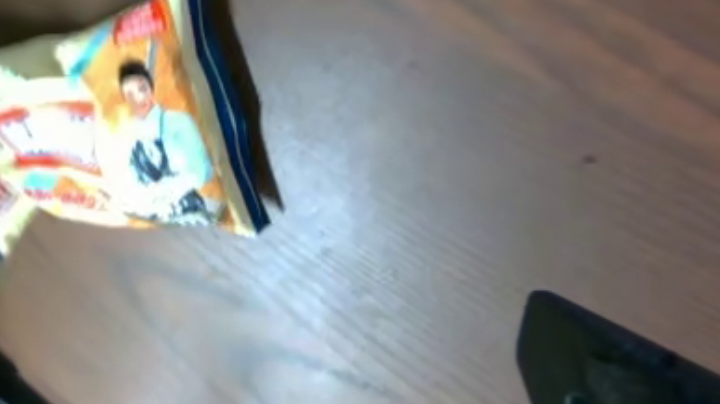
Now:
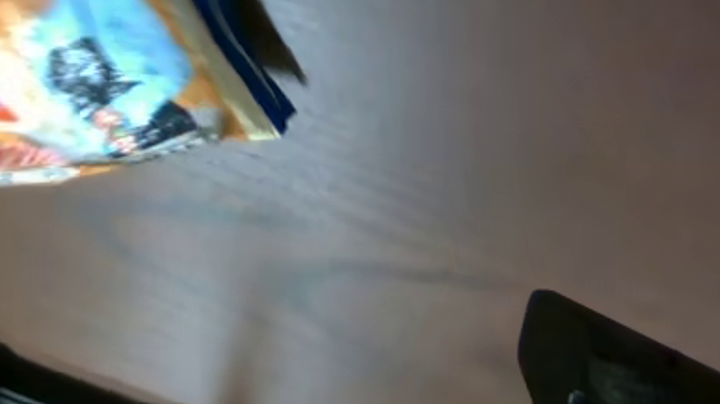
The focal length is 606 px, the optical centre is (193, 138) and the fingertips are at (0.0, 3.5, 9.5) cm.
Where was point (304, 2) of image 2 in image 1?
[292, 157]
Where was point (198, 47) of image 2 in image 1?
[218, 162]
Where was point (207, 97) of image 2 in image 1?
[216, 194]
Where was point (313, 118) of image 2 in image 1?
[283, 233]
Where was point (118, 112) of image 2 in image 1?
[162, 188]
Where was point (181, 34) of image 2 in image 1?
[211, 152]
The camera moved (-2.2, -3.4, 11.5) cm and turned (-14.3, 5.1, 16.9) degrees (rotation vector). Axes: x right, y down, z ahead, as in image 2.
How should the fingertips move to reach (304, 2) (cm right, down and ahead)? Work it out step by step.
Match in image 1: (292, 157)
Lens distortion: small
Corrected for the turn = (292, 157) rotated by (14.3, -5.1, -16.9) degrees = (219, -16)
Shift in x = 219 - 304 = -85 px
Pixels from centre = 219 - 193 = 26 px
Depth = (focal length × move right - pixels from centre × move ahead) / shift = (606 × (-2.2) - 26 × 11.5) / (-85) = (-1333.2 - 299) / (-85) = -1632.2 / (-85) = 19.2 cm
Right of the camera = (x - centre x) × depth / focal length = (304 - 193) × 19.2 / 606 = 3.5 cm
Down from the camera = (y - centre y) × depth / focal length = (2 - 138) × 19.2 / 606 = -4.3 cm
From the fingertips = (right, down, depth) - fingertips = (3.5, -4.3, 19.2) - (0.0, 3.5, 9.5) = (3.5, -7.8, 9.7) cm
Between the fingers? no
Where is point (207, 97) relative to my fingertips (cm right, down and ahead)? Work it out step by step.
Match in image 1: (216, 194)
Lens distortion: small
Corrected for the turn = (216, 194) rotated by (14.3, -5.1, -16.9) degrees = (156, 43)
Shift in y = 43 - 97 = -54 px
Pixels from centre = 43 - 138 = -95 px
Depth = (focal length × move down - pixels from centre × move ahead) / shift = (606 × (-3.4) - (-95) × 11.5) / (-54) = (-2060.4 - (-1092.5)) / (-54) = -967.9 / (-54) = 17.9 cm
Right of the camera = (x - centre x) × depth / focal length = (207 - 193) × 17.9 / 606 = 0.4 cm
Down from the camera = (y - centre y) × depth / focal length = (97 - 138) × 17.9 / 606 = -1.2 cm
From the fingertips = (right, down, depth) - fingertips = (0.4, -1.2, 17.9) - (0.0, 3.5, 9.5) = (0.4, -4.7, 8.4) cm
Between the fingers? no
